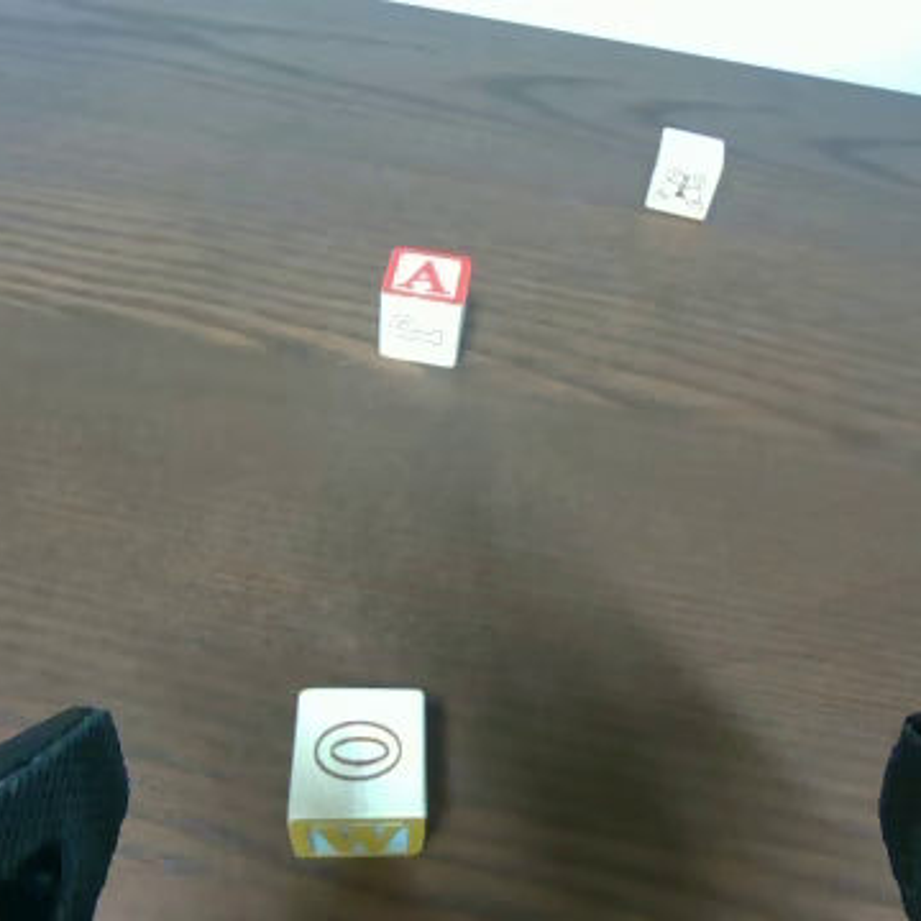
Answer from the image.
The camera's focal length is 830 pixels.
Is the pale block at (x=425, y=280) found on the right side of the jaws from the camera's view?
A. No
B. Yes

A

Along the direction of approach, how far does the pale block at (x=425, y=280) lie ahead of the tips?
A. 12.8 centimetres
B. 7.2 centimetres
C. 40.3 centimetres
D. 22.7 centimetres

D

